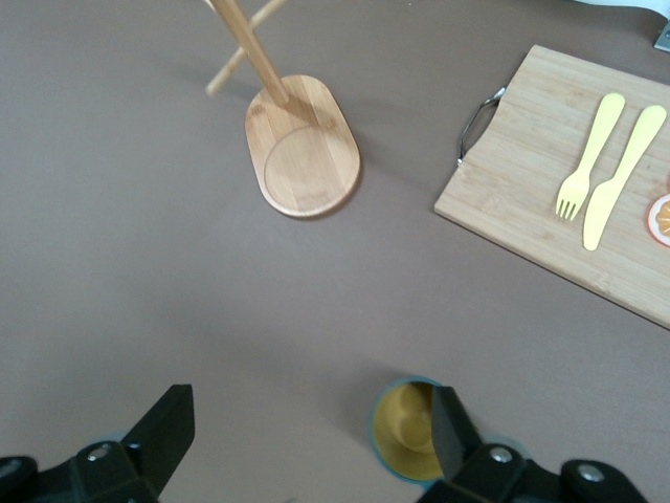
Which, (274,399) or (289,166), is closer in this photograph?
(274,399)

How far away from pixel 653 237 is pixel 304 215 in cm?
37.3

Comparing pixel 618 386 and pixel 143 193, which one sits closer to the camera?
pixel 618 386

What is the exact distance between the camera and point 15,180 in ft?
2.20

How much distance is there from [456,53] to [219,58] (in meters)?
0.36

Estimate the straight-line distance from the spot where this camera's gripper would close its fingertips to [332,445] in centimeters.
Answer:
30.6

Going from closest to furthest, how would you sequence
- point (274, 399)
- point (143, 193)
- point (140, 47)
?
point (274, 399) → point (143, 193) → point (140, 47)

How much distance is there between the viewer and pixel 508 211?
0.44 metres

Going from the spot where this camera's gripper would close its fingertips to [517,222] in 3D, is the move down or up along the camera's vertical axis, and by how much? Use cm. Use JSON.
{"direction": "up", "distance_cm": 9.8}

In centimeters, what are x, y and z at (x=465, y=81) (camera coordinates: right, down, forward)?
(16.2, -22.3, 51.4)

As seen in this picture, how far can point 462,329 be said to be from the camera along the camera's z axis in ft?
1.43

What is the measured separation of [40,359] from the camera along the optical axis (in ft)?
1.84

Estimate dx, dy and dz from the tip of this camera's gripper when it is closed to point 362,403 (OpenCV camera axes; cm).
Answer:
(3.7, 9.8, 27.5)

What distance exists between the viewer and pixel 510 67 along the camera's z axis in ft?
1.65

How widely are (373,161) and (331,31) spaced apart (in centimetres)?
22.7

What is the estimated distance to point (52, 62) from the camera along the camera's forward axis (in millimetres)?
729

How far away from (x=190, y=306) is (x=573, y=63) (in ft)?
1.81

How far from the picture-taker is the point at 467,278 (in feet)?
1.47

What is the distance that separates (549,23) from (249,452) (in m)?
0.63

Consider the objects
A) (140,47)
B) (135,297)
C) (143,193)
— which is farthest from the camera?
(140,47)

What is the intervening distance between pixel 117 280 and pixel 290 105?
342mm

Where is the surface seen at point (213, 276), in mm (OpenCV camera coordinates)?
(-163, 26, 528)

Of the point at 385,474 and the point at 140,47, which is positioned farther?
the point at 140,47

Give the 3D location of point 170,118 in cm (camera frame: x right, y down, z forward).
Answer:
(-25.9, -21.1, 62.2)

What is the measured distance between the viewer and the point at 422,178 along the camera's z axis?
493mm

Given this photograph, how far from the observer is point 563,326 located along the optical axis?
1.350 feet

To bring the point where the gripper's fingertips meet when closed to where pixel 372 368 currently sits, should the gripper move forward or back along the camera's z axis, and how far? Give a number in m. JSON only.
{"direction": "forward", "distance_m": 0.283}
